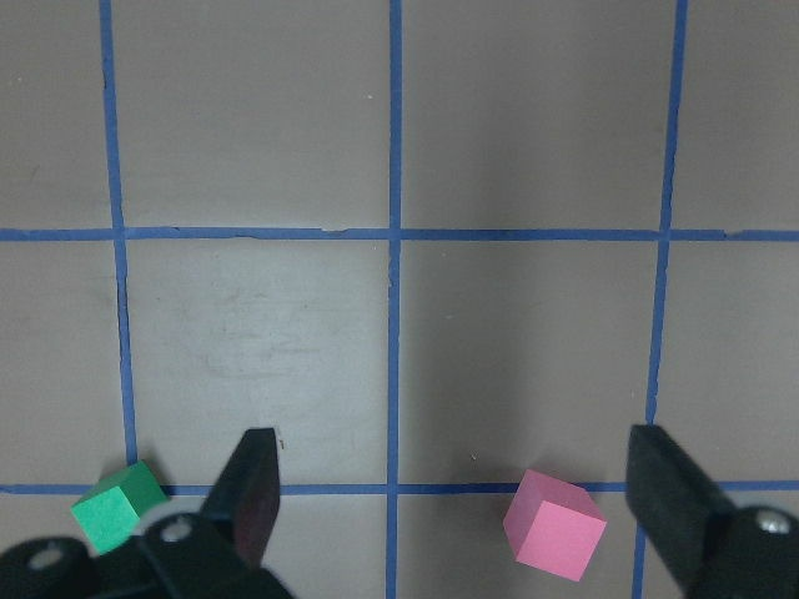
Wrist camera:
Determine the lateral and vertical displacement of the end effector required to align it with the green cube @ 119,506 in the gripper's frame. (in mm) Move the gripper 261 millimeters to the left and 201 millimeters down.
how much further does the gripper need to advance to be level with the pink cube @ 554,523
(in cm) Close to 29.2 centimeters.
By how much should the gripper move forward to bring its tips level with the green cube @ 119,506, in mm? 288 millimeters from the fingertips.
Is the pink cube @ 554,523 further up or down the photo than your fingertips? The pink cube @ 554,523 is further down in the photo.
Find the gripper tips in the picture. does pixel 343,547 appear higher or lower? Pixel 343,547 is lower in the picture.
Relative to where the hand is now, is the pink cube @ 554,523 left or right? Confirmed: right.
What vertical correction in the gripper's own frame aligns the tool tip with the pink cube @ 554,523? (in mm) The gripper's vertical error to the pink cube @ 554,523, expressed in its own frame, is 214 millimeters down.
